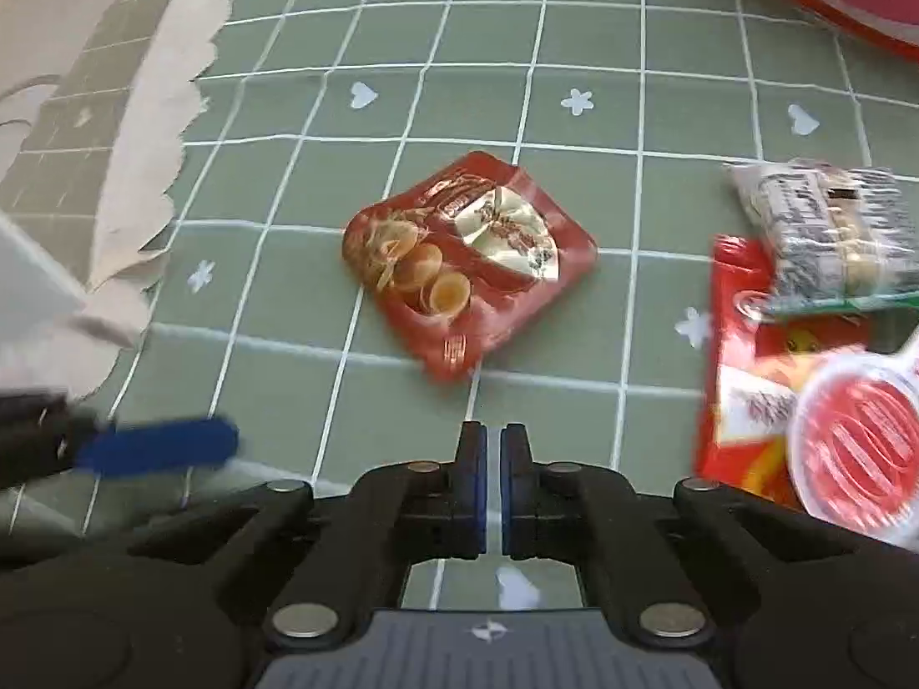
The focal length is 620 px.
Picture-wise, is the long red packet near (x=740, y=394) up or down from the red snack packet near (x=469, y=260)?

Down.

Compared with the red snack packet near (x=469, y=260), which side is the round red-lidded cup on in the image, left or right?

Right.

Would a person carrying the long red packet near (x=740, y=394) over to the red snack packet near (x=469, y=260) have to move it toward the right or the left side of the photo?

Left.

